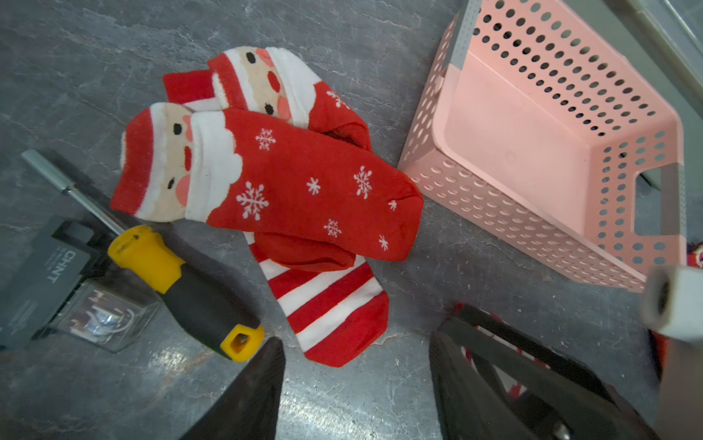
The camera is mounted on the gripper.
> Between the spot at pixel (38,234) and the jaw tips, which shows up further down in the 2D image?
The jaw tips are further down in the 2D image.
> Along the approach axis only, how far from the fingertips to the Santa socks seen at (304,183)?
The Santa socks seen at (304,183) is 10.8 centimetres ahead.
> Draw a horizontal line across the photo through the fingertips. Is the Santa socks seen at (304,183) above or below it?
In the photo, the Santa socks seen at (304,183) is above the fingertips.
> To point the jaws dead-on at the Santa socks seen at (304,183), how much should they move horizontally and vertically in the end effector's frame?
To center the Santa socks seen at (304,183) on the tool axis, the gripper moves 3.7 centimetres to the left and 2.5 centimetres up.
